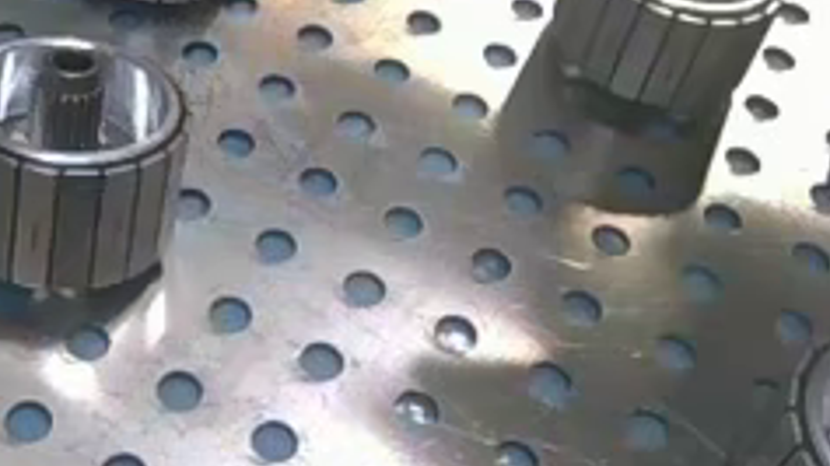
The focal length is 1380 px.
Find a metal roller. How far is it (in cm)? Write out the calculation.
Location: (61, 127)
Endpoints: (64, 40), (64, 289)
Apparent size = 289 - 40 = 249 px
Physical size ≈ 3.6 cm
Distance from the camera = focal length * physical size / apparent size = 1380 * 3.6 / 249 = 20.0 cm
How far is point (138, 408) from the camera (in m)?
0.186
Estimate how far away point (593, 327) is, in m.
0.204
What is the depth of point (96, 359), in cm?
19.1
